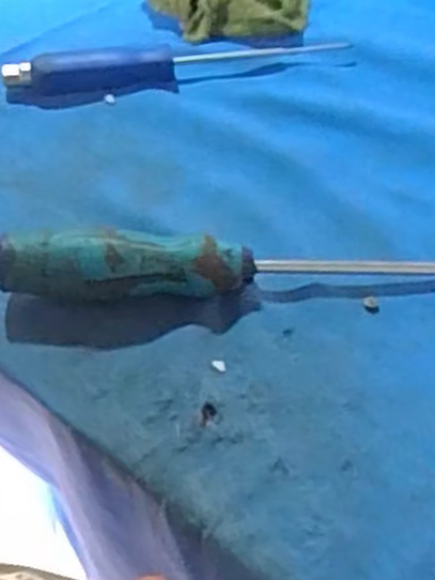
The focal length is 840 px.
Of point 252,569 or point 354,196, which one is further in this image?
point 354,196

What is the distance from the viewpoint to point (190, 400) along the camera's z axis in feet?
1.119

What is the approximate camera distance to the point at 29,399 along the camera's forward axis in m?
0.356

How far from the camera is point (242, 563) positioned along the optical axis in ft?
1.013

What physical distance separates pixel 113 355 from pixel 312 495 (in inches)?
4.02

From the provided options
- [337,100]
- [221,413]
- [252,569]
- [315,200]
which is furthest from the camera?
[337,100]

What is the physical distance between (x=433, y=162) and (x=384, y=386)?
13.7cm

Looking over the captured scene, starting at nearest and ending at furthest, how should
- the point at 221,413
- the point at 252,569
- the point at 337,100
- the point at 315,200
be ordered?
the point at 252,569, the point at 221,413, the point at 315,200, the point at 337,100

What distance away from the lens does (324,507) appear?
31.7 centimetres

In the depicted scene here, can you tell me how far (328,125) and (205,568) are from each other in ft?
0.771

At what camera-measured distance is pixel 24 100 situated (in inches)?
18.00

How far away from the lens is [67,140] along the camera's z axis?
0.441m

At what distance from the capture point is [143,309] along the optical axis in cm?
36.8

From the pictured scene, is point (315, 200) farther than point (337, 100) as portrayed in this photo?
No

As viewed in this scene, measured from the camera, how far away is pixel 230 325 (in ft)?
1.198

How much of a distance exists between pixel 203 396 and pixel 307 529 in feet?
0.217

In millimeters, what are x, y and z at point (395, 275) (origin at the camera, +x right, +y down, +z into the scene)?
(82, -7, 378)

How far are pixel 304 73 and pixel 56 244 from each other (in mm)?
194

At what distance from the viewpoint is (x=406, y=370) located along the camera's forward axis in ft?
1.158

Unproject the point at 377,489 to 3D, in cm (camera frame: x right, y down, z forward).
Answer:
(6.2, 7.6, 32.1)

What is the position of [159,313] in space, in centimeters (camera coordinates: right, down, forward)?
(-2.5, 1.0, 36.8)

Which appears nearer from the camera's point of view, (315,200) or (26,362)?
(26,362)

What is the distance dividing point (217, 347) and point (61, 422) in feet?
0.230
